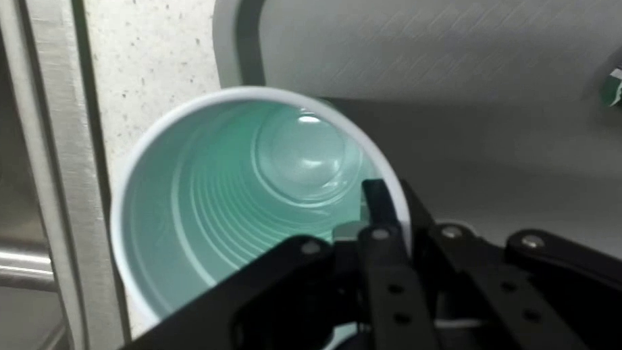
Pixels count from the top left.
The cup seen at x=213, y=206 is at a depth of 21.9 centimetres.
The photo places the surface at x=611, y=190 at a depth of 27.6 centimetres.
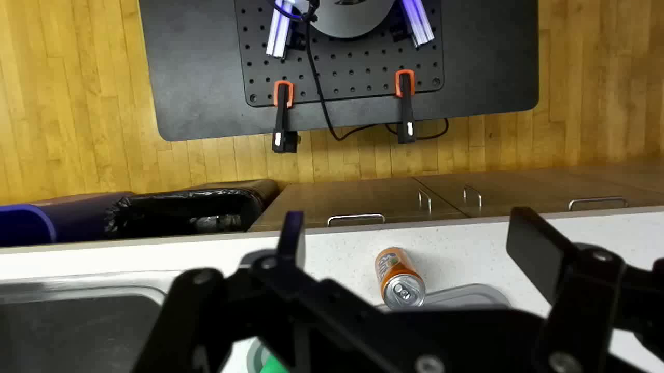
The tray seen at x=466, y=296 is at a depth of 58.5 centimetres.
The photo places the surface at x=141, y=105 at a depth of 143.9 centimetres.
